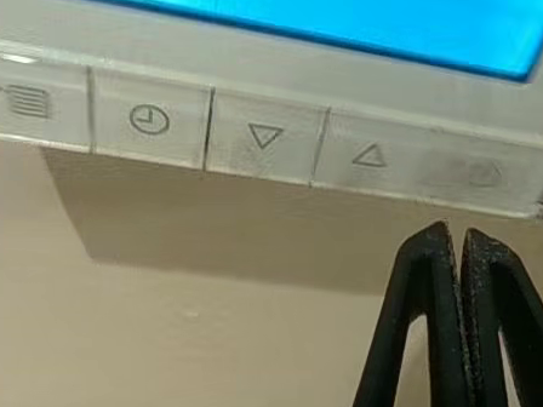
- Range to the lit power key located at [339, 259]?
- I can't find the lit power key in this picture.
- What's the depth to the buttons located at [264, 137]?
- 4.6 inches from the camera.
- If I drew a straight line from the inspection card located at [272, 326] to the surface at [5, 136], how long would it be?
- I can't find the inspection card in this picture.
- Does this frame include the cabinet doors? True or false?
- False.
